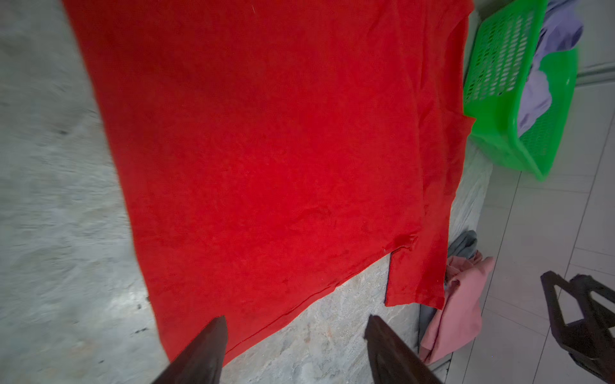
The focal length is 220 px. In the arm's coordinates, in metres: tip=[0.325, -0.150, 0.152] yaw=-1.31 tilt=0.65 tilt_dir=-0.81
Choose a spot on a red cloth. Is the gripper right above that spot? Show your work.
Red cloth: at (287, 127)
Spot straight below the gripper: (216, 237)
Error right in the picture ≈ 0.077 m
Error up in the picture ≈ 0.099 m
Picture right, in the arm's axes = (cos(yaw), sin(yaw)) = (cos(-1.31), sin(-1.31)) = (0.258, -0.966)
Picture up, in the arm's axes = (-sin(yaw), cos(yaw)) = (0.966, 0.258)
Move = error right × picture right + error up × picture up = 0.077 × (0.258, -0.966) + 0.099 × (0.966, 0.258) = (0.115, -0.049) m
Target = tip + move = (0.325, -0.150) + (0.115, -0.049) = (0.440, -0.199) m
Length of the move = √(0.115² + (-0.049)²) = 0.125 m
Lined up (within 0.02 m)? 0.125 ≥ 0.02, so no
